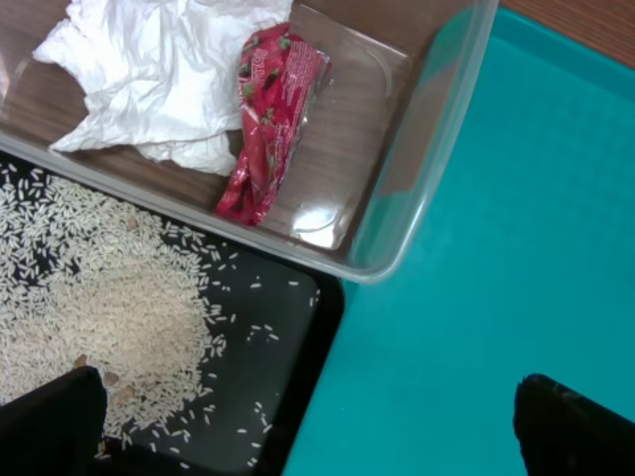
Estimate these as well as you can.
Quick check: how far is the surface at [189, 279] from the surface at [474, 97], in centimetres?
24.6 centimetres

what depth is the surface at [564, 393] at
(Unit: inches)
3.2 inches

